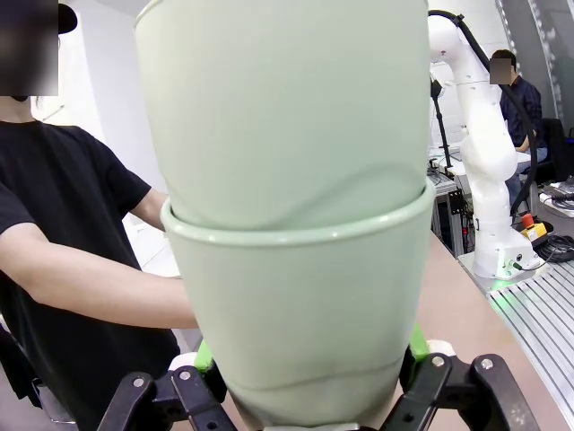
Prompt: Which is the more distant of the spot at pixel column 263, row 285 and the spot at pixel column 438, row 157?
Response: spot at pixel column 438, row 157

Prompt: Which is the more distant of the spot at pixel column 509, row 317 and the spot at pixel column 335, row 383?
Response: spot at pixel column 509, row 317

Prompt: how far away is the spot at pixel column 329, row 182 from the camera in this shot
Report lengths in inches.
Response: 2.5

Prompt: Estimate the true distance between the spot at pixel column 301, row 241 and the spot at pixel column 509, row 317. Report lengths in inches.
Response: 31.9

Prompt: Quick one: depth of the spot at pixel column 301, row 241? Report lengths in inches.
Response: 2.6

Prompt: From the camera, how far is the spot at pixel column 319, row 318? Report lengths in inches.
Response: 2.9

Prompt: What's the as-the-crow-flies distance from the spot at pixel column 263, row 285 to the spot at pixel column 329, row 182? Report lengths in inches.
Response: 1.0

